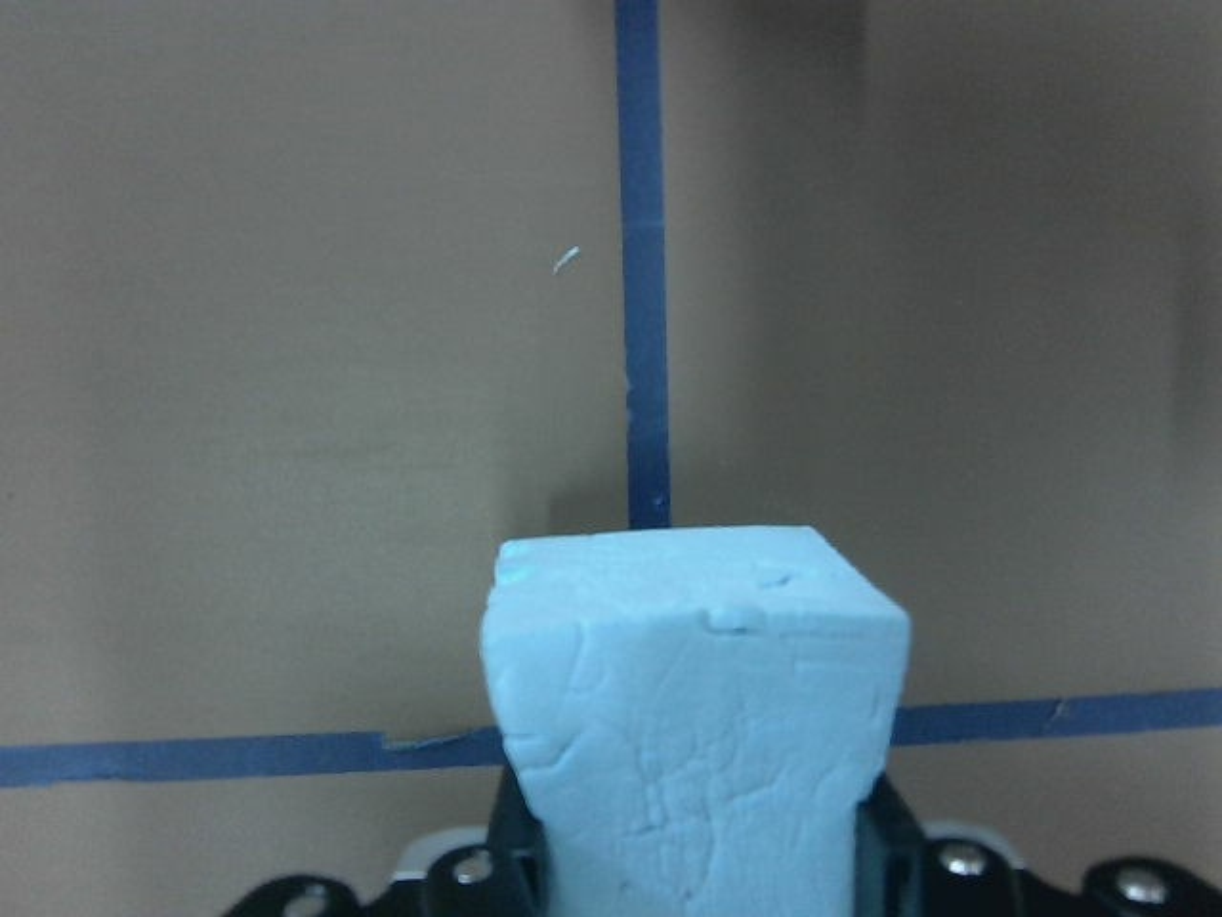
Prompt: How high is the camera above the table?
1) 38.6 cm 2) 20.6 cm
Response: 2

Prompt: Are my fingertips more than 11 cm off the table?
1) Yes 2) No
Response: 2

